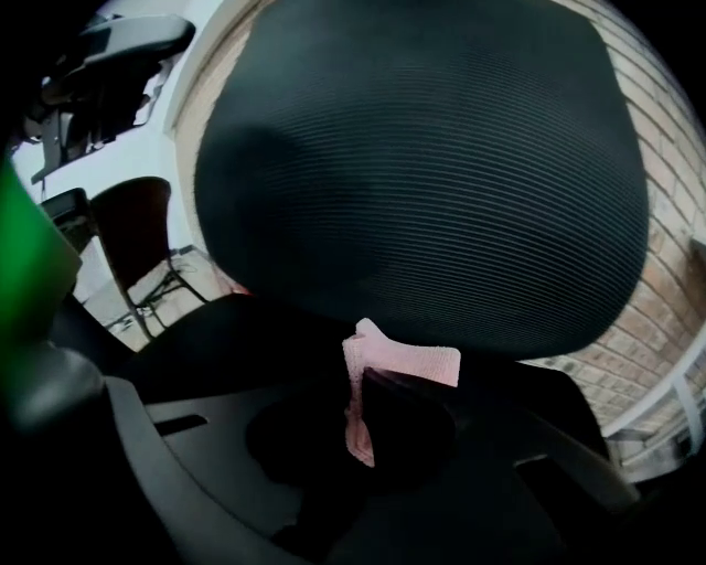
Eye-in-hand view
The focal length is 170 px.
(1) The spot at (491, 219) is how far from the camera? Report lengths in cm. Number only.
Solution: 10
